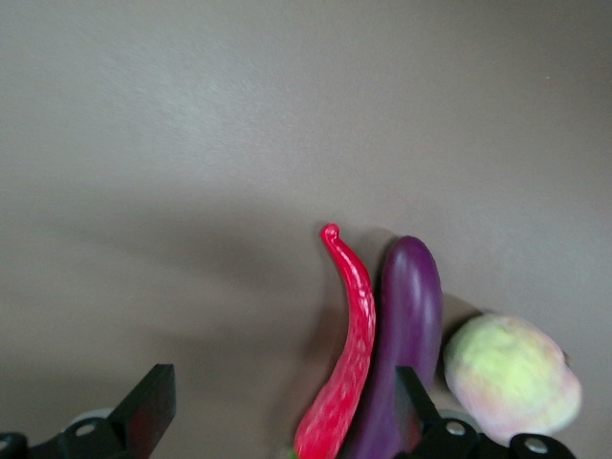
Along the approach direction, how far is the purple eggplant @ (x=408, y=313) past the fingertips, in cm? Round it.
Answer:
7
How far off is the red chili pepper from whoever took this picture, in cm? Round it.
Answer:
24
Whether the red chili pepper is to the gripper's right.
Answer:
yes
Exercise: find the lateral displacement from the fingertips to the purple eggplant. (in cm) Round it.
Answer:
7 right
